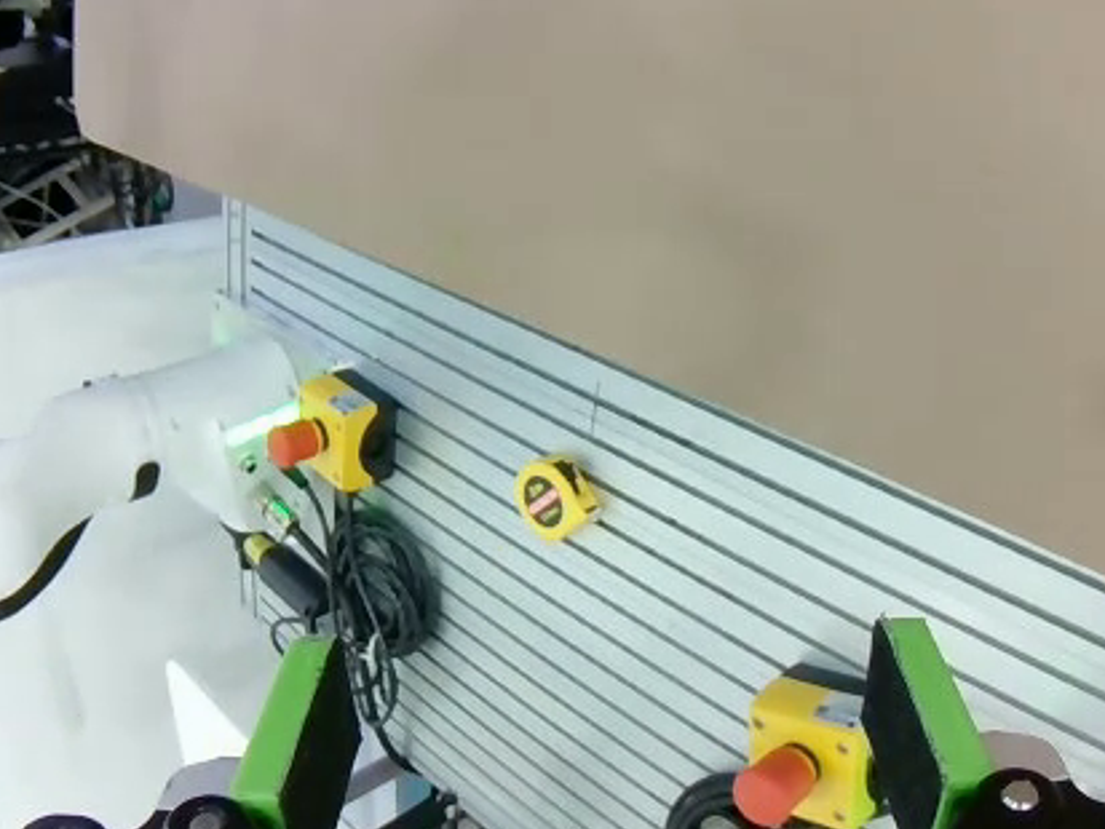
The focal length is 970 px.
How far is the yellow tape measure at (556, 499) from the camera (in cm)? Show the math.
Actual size ≈ 5.5 cm
Endpoints: (532, 464), (576, 528)
Size in pixels = √((576 - 532)² + (528 - 464)²) = 78 px
Depth = focal length · actual size / size in pixels = 970 · 5.5 / 78 = 68.4 cm
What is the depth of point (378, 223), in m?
0.555
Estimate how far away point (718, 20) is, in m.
0.375
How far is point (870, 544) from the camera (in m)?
0.542
